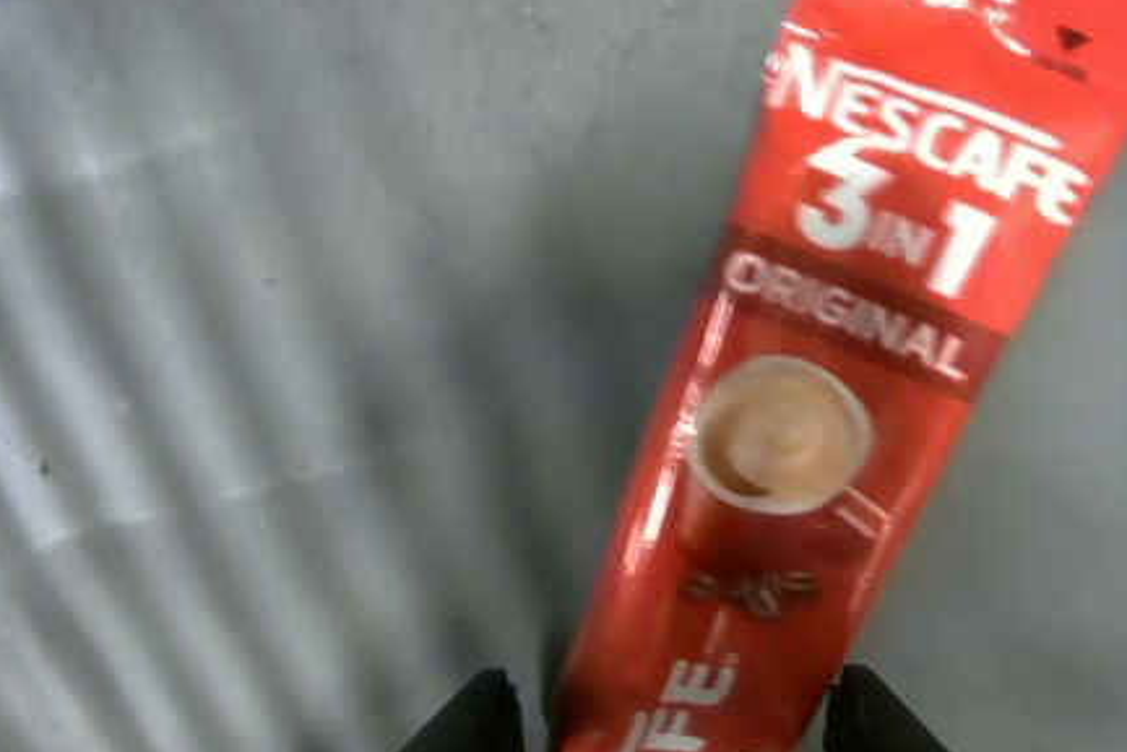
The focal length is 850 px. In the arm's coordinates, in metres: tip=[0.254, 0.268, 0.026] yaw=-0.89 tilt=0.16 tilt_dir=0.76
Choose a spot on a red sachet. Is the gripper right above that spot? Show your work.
Red sachet: pixel (974, 58)
Where the gripper would land: (670, 714)
Gap right in the image ≈ 0.026 m
Gap up in the image ≈ 0.069 m
Image right, in the arm's axes = (cos(yaw), sin(yaw)) = (cos(-0.89), sin(-0.89)) = (0.629, -0.777)
Image up, in the arm's axes = (-sin(yaw), cos(yaw)) = (0.777, 0.629)
Move = gap right · image right + gap up · image up = 0.026 · (0.629, -0.777) + 0.069 · (0.777, 0.629) = (0.070, 0.023) m
Target = tip + move = (0.254, 0.268) + (0.070, 0.023) = (0.324, 0.291) m
Length of the move = √(0.070² + 0.023²) = 0.074 m
Lined up (within 0.02 m)? 0.074 ≥ 0.02, so no
